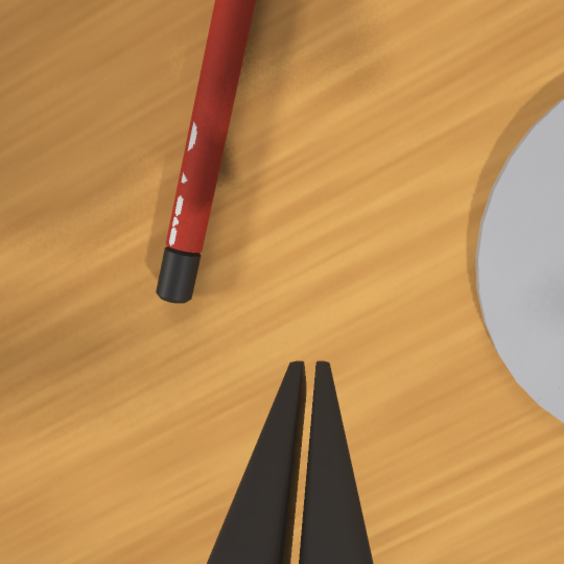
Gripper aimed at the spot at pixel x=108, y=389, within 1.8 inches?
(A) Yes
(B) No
(B) No

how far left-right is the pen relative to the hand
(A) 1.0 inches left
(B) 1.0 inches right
(A) 1.0 inches left

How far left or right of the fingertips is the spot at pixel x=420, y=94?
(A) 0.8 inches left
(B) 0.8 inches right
(B) 0.8 inches right

